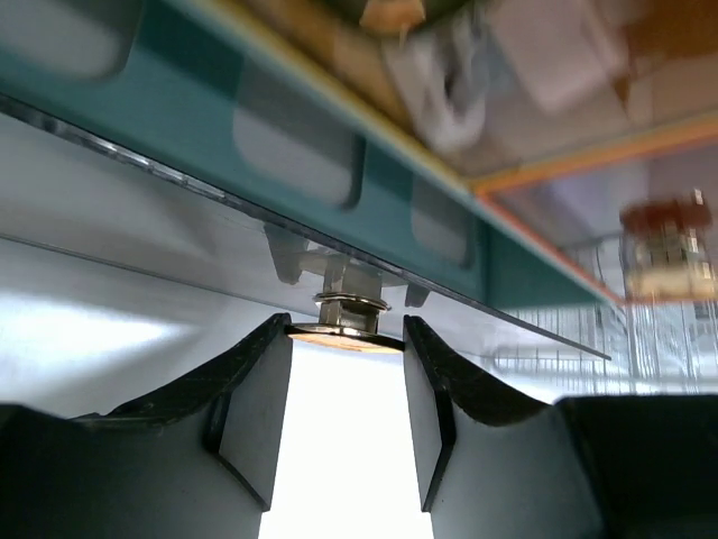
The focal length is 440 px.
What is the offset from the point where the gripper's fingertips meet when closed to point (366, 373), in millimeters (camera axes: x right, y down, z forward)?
(8, 30, 57)

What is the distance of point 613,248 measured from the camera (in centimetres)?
15.6

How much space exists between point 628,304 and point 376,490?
0.16 meters

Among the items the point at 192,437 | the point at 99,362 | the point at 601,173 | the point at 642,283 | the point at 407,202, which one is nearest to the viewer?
the point at 192,437

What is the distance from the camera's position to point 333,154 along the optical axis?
0.667 feet

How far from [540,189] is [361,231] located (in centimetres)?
10.7

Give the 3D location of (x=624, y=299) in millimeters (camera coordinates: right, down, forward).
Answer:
(133, 12, 222)

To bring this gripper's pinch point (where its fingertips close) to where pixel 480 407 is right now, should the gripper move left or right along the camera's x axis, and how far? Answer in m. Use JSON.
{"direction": "right", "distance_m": 0.025}

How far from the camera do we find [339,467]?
187 mm

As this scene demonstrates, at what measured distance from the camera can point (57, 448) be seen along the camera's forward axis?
0.04 metres

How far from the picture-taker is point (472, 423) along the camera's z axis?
0.182 ft

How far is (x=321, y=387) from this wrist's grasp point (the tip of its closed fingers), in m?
0.05

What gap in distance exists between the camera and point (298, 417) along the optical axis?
17.5 centimetres

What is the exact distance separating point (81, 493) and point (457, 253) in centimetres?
24.5

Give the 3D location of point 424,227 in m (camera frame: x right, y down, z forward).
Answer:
(0.035, -0.027, 0.248)

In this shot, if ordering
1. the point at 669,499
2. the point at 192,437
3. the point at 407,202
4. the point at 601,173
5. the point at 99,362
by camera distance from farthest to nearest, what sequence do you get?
the point at 407,202 > the point at 99,362 > the point at 601,173 > the point at 192,437 > the point at 669,499

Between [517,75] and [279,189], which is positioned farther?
[279,189]

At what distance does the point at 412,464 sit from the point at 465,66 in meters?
0.20

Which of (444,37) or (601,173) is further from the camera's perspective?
(601,173)

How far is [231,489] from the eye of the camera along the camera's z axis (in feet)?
0.27

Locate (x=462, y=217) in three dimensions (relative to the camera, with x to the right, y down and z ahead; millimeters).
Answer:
(63, -37, 277)

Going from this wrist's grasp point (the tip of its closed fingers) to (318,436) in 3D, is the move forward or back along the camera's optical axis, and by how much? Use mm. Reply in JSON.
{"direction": "forward", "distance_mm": 32}

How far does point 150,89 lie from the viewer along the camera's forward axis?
14.5 cm

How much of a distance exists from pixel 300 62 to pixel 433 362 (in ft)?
0.22

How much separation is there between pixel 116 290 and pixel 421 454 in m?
0.10

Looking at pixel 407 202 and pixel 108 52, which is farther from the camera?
pixel 407 202

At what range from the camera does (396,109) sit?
0.09m
